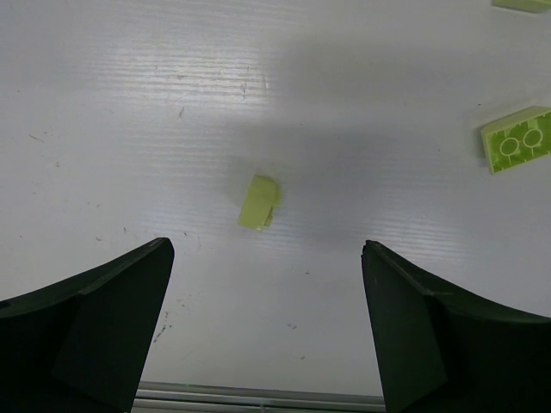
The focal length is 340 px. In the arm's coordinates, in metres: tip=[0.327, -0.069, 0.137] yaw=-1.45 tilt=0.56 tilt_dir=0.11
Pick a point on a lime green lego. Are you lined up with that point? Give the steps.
Lime green lego: at (515, 139)
Going straight down, the gripper lands at: (267, 190)
Error right in the picture ≈ 0.174 m
Error up in the picture ≈ 0.037 m
Picture right, in the arm's axes = (cos(yaw), sin(yaw)) = (cos(-1.45), sin(-1.45)) = (0.121, -0.993)
Picture up, in the arm's axes = (-sin(yaw), cos(yaw)) = (0.993, 0.121)
Move = error right × picture right + error up × picture up = 0.174 × (0.121, -0.993) + 0.037 × (0.993, 0.121) = (0.058, -0.168) m
New position = tip + move = (0.327, -0.069) + (0.058, -0.168) = (0.385, -0.237) m
Distance to move = √(0.058² + (-0.168)²) = 0.178 m
Lined up (within 0.02 m)? 0.178 ≥ 0.02, so no
